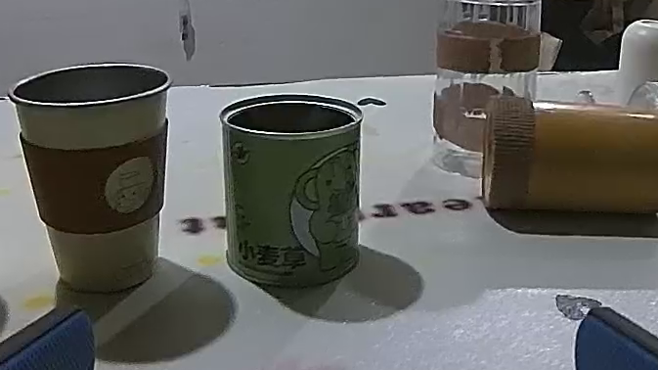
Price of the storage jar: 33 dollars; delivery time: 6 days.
Operator: How wide must the gripper open to fit around the green tin at 291,193? In cm, please.
Robot: 6.5 centimetres or so.
Operator: What's the camera depth reading for the sleeved cup at 96,173? In cm, please.
Robot: The depth is 30.8 centimetres.
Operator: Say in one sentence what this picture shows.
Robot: A few cups and containers, including an open tin and a cup with a sleeve, stand or lie on a table in front of a gripper.
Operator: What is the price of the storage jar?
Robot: The storage jar costs 33 dollars.
Operator: How far does the green tin at 291,193 extend at its longest? In cm, please.
Robot: 10.1 centimetres, roughly.
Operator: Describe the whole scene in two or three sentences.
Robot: A cream cup with a brown sleeve and an open green tin with a cartoon animal on it stand on a white surface. Behind them are a clear container with brown bands and an orange-yellow cylinder with a brown ribbed end lying on its side. Two blue gripper tips show at the bottom corners.
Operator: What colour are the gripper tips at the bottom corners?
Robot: The gripper tips are blue.
